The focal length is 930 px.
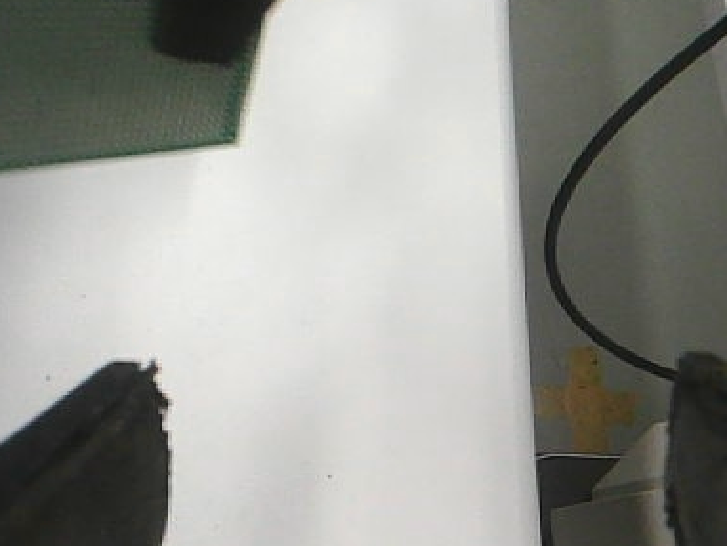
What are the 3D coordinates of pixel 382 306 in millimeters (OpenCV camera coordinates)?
(7, 12, 347)

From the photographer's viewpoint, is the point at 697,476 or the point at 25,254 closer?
the point at 697,476

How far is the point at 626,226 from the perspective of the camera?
1243 mm

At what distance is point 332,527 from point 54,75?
0.553 feet

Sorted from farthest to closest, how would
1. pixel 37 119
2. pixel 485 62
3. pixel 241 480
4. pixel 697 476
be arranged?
pixel 485 62, pixel 241 480, pixel 37 119, pixel 697 476

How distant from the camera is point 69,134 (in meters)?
0.235

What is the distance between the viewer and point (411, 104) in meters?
0.390

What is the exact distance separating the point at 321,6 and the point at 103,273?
0.155 metres

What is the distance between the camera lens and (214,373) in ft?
1.085

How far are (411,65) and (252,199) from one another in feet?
0.310

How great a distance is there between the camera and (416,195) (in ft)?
1.212

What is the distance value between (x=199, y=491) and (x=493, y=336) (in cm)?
11.5

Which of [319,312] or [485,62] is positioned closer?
[319,312]

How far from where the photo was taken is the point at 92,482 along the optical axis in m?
0.094

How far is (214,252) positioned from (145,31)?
134 millimetres

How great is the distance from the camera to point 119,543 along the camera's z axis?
10.2 centimetres

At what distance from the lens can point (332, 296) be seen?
13.66 inches

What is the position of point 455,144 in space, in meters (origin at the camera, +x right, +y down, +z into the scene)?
(0.038, -0.053, 0.382)

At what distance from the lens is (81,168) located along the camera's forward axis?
1.193 feet

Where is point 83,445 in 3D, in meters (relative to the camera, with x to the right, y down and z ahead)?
(-0.027, 0.016, 0.093)

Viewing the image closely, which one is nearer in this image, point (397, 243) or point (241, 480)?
point (241, 480)

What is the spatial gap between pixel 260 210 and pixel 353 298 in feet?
0.167

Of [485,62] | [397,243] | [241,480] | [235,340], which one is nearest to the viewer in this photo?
[241,480]
